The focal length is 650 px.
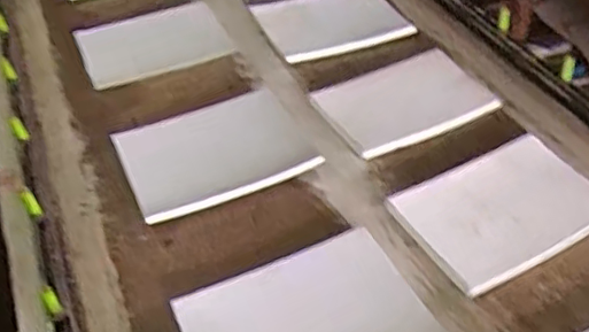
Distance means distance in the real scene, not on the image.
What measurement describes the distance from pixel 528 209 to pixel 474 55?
42.8 centimetres

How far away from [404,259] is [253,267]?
0.640 ft

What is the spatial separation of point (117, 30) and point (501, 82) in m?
0.72

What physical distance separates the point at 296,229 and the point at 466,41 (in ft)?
1.77

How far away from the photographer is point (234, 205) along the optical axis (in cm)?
93.2

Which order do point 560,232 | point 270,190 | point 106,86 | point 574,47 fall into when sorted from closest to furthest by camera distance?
point 560,232 < point 270,190 < point 106,86 < point 574,47

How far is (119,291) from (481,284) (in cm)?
45.5

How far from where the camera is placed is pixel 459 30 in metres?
1.21

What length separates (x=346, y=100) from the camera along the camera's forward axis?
3.623 feet

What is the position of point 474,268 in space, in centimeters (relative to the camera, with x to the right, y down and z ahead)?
(22.6, 12.8, 79.7)

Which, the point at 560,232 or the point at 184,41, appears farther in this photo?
the point at 184,41

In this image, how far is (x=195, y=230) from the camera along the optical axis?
0.91 m

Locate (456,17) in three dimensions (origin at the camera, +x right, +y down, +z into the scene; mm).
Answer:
(300, -275, 1197)

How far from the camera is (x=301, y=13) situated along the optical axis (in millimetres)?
1314

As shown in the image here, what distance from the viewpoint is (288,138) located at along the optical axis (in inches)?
40.16

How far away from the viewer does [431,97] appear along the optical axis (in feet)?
3.54

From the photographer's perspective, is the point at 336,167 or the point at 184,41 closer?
the point at 336,167

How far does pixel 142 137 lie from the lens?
103.8 centimetres

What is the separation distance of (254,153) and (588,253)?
0.51 metres

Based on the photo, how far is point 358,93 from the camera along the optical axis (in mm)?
1102

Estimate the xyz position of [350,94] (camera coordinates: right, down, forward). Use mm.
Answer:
(96, -120, 1104)

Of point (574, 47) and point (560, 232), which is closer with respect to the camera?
point (560, 232)

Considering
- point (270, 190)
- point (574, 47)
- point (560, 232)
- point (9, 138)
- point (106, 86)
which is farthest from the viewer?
point (574, 47)
